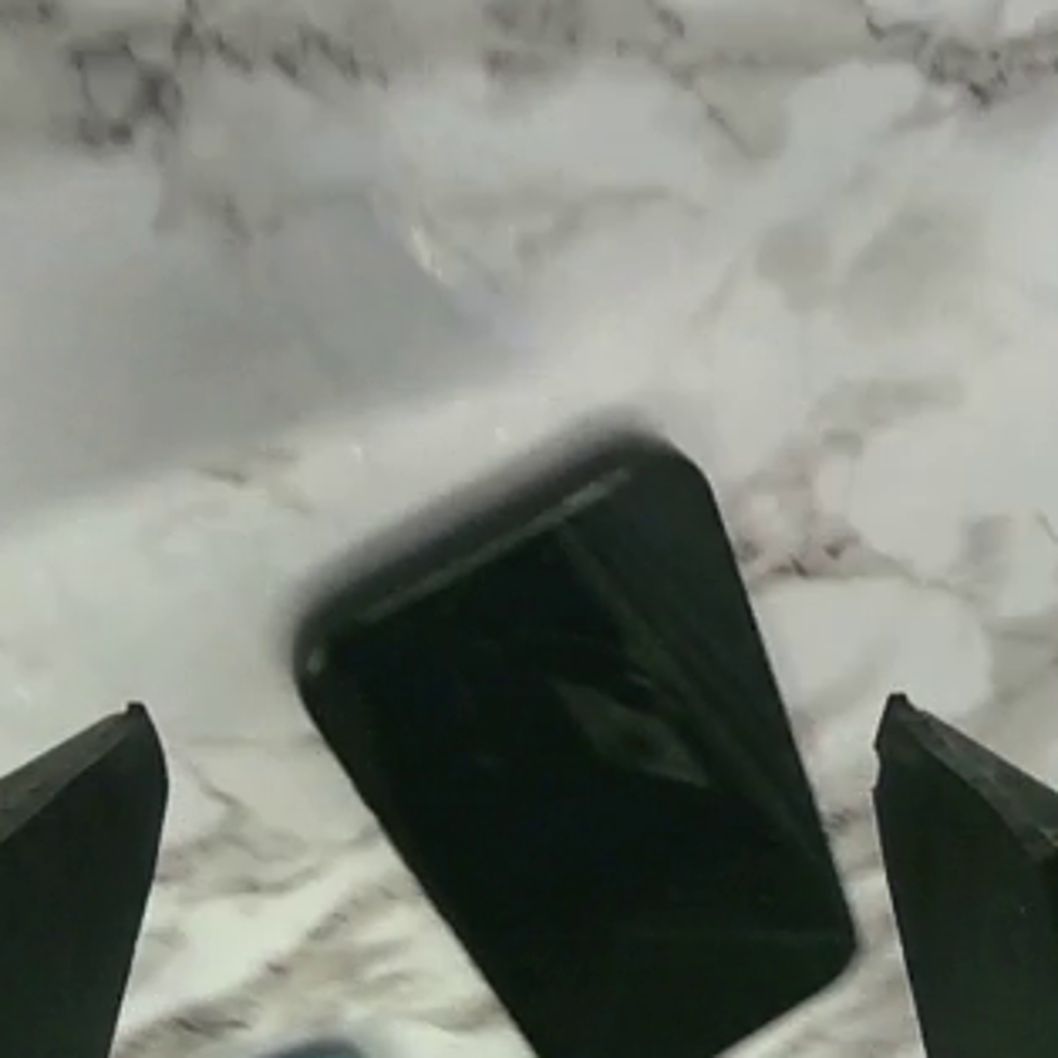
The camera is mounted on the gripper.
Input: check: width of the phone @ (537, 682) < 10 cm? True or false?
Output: true
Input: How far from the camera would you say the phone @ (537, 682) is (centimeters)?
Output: 21.8 cm from the camera.
